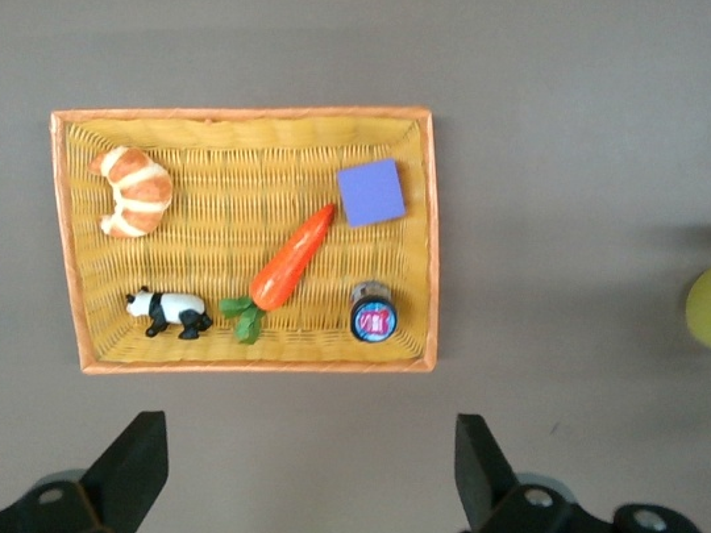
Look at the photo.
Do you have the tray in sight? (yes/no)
yes
